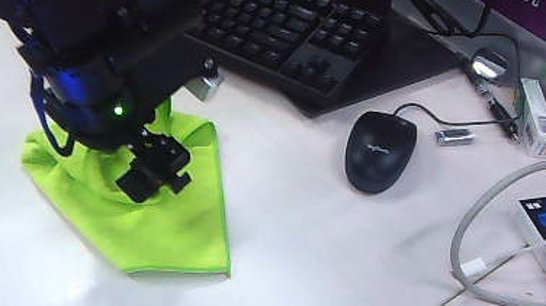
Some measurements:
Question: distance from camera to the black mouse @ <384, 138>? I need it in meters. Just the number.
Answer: 0.630

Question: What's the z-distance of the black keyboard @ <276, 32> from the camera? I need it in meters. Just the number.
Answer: 0.724

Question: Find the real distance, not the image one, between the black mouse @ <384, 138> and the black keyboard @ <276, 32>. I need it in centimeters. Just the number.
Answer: 18.0

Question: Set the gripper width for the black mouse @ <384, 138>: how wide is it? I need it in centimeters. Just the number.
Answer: 5.8

